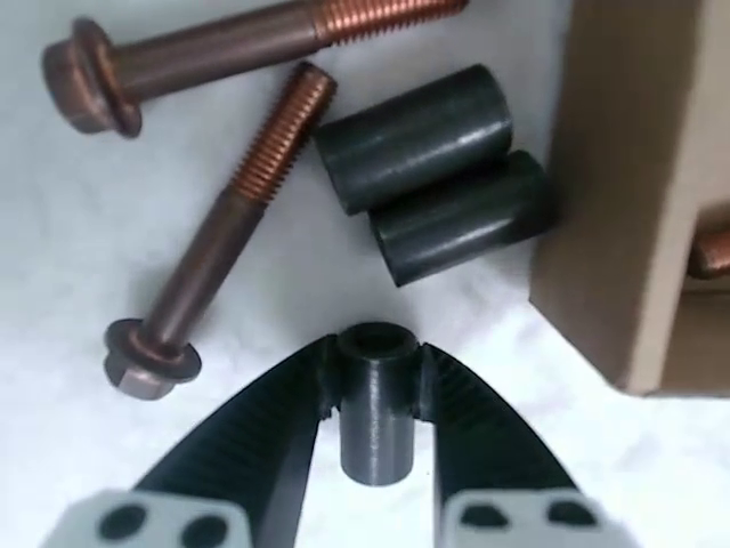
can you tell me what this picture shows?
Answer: a gripper with black fingers holds a dark cylindrical sleeve over a pale surface, with two more sleeves, two coppery flanged bolts and a cardboard box nearby.
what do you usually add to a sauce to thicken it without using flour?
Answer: cornstarch mixed with cold water
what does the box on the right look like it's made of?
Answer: brown cardboard
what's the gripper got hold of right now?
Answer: a short dark metal cylinder
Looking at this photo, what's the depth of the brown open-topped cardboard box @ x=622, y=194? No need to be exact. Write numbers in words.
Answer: ninety millimetres
